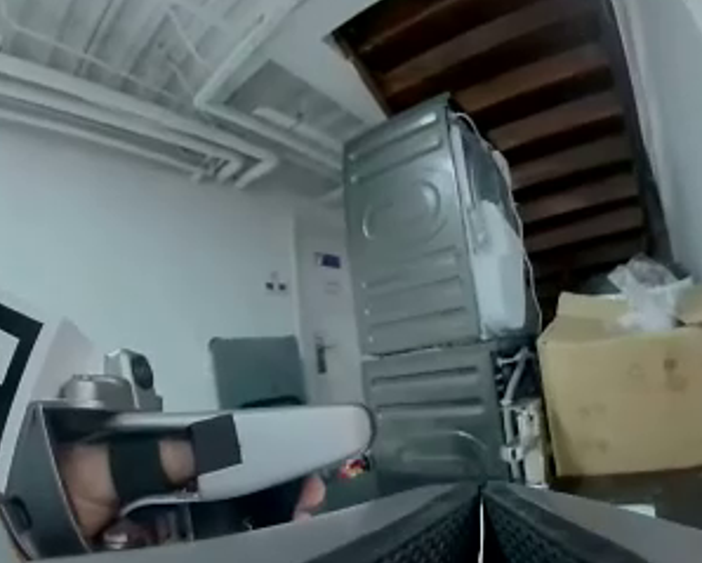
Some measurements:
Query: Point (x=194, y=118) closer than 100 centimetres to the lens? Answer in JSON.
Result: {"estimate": false}
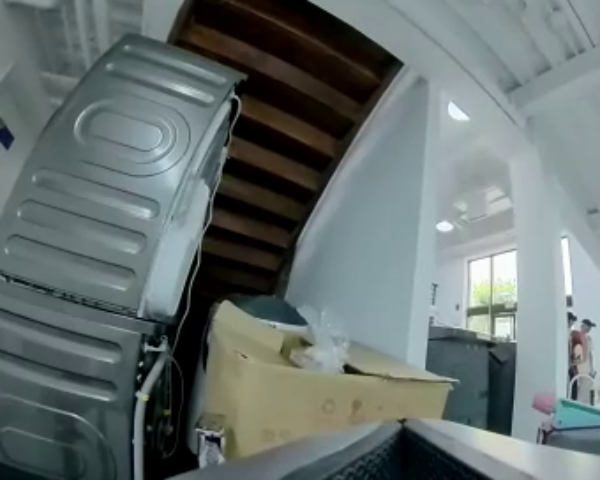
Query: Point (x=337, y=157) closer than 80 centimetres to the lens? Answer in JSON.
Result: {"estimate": false}
